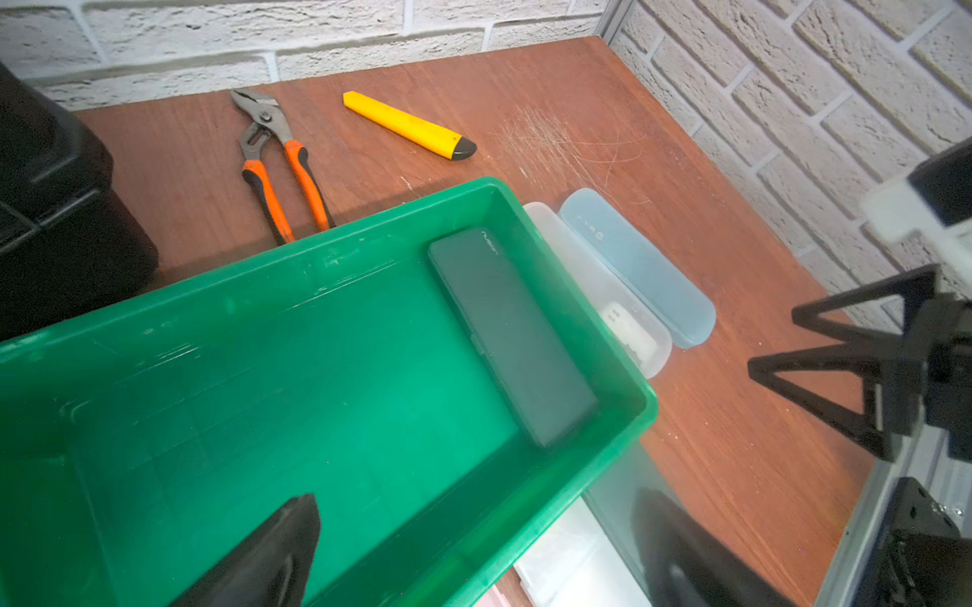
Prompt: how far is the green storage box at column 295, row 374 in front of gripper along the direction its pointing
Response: 15.2 cm

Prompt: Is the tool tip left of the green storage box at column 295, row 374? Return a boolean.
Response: false

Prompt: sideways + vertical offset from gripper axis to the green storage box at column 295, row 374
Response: 14.2 cm to the left, 7.0 cm down

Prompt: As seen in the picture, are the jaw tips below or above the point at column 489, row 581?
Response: above

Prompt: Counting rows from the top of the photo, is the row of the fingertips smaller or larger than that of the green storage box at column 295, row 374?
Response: larger

